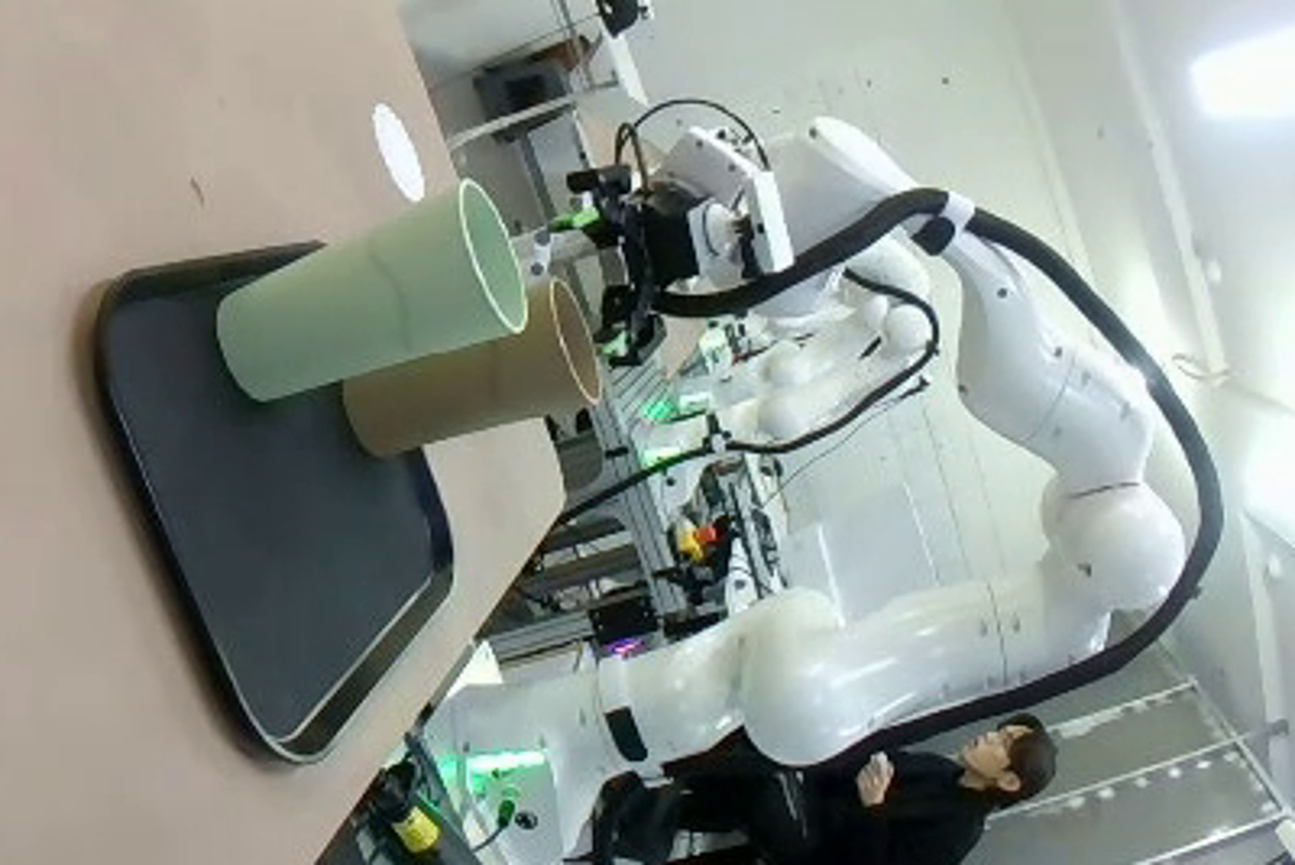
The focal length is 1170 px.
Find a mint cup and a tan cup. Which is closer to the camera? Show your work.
Mint cup: at (428, 283), depth ≈ 58.3 cm
Tan cup: at (522, 377), depth ≈ 72.0 cm
Compare the depths: 58.3 < 72.0
Closer to the camera: mint cup
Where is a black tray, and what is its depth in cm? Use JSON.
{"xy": [305, 549], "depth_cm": 66.4}
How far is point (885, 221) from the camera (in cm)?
89.3
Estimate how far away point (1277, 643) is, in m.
3.986
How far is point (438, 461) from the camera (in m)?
0.909
